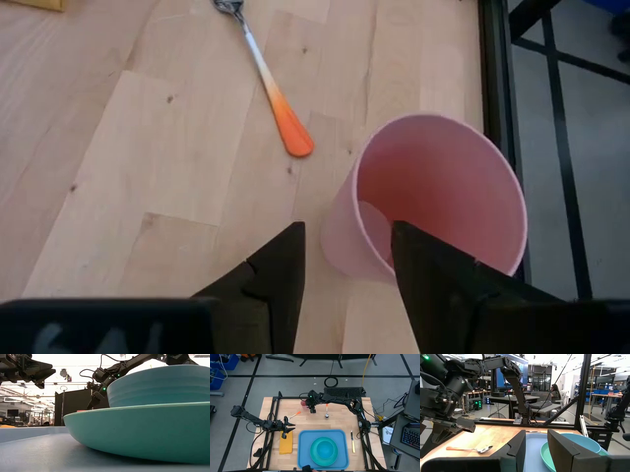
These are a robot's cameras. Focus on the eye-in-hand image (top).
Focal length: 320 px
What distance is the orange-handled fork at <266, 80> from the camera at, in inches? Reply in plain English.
The orange-handled fork at <266, 80> lies at roughly 9.8 in from the camera.
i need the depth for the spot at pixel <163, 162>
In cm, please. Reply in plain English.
The camera is separated from the spot at pixel <163, 162> by 21.4 cm.
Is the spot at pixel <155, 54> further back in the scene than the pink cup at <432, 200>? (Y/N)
Y.
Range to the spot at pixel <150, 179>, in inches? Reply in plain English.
The spot at pixel <150, 179> is at a depth of 8.2 in.
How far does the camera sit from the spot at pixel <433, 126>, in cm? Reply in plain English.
The spot at pixel <433, 126> lies at roughly 15.0 cm from the camera.
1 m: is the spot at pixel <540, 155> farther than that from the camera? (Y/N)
Y.
